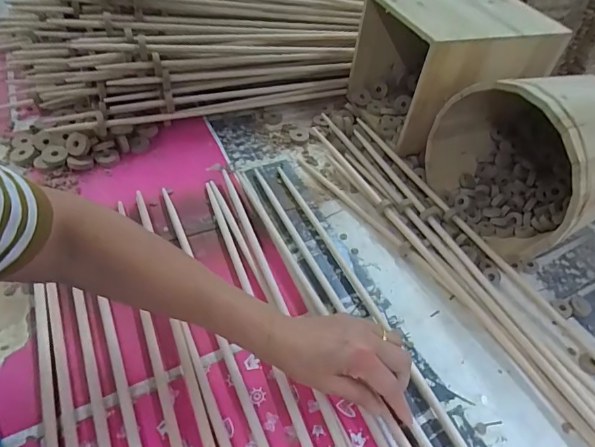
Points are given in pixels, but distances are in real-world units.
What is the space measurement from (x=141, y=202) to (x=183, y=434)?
32.7 centimetres

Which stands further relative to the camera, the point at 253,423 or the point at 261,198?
the point at 261,198

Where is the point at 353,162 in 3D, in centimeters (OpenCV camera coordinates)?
(9.7, -10.4, 68.8)

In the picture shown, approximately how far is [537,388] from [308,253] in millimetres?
318

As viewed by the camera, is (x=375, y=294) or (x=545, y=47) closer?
(x=375, y=294)

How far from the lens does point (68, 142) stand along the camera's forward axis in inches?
25.67

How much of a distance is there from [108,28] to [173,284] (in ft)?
1.70

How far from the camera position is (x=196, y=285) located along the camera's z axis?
37.6cm

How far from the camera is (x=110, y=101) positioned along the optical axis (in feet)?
2.23

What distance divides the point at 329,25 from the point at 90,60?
449 millimetres

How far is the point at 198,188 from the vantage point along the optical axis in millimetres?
642

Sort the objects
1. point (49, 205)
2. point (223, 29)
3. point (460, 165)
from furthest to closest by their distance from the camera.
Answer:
point (223, 29) → point (460, 165) → point (49, 205)

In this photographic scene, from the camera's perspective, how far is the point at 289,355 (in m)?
0.38

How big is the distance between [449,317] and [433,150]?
244mm

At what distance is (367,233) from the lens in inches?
23.36

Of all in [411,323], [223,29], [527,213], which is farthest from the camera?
[223,29]

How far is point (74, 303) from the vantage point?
1.526 feet

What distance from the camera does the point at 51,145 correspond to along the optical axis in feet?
2.15

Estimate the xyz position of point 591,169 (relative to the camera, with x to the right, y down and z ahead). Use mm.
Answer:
(316, -58, 417)

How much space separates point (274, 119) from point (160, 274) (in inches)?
18.85

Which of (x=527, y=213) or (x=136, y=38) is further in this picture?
(x=136, y=38)

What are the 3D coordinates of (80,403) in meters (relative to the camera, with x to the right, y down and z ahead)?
(-0.216, 0.180, 0.415)

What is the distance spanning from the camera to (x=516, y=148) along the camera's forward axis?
61.2 cm
